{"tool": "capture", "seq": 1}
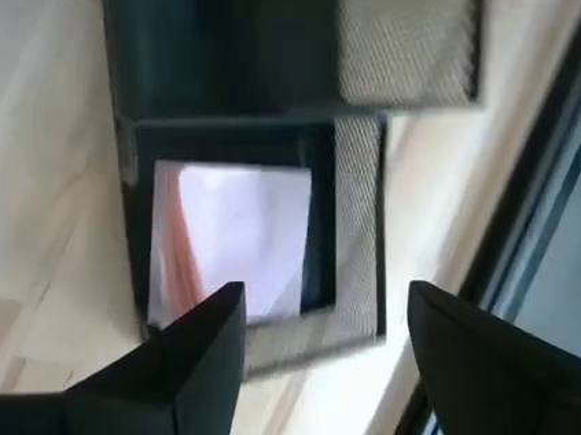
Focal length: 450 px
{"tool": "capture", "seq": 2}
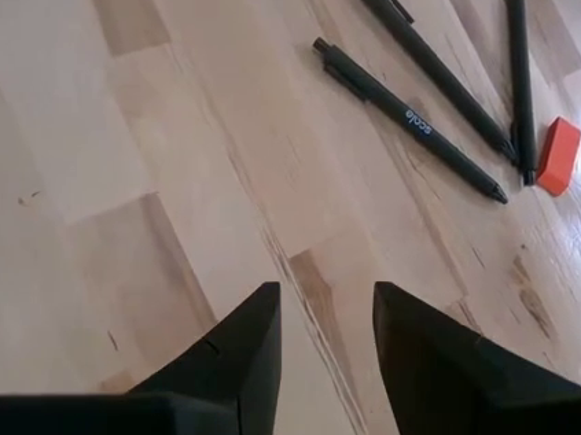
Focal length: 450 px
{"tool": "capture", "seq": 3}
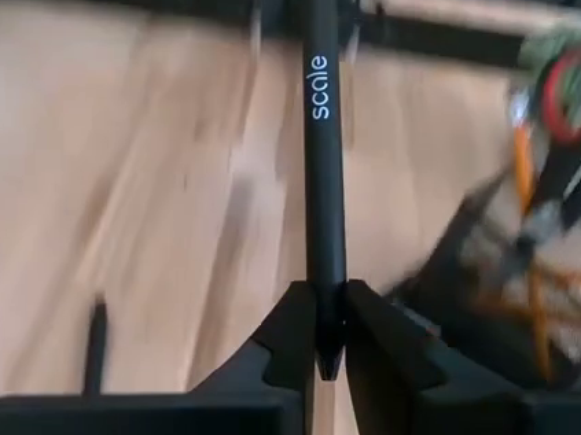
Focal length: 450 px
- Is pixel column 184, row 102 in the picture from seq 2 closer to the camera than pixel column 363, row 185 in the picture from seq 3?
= yes
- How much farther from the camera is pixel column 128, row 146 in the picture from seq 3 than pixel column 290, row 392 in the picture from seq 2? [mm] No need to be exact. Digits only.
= 159
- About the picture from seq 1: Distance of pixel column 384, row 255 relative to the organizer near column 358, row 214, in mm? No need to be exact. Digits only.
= 33
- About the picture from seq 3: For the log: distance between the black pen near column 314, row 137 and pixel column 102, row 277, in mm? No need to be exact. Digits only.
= 229
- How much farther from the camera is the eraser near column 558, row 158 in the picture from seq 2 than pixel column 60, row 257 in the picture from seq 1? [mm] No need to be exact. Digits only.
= 92
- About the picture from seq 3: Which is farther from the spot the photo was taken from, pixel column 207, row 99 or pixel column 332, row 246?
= pixel column 207, row 99
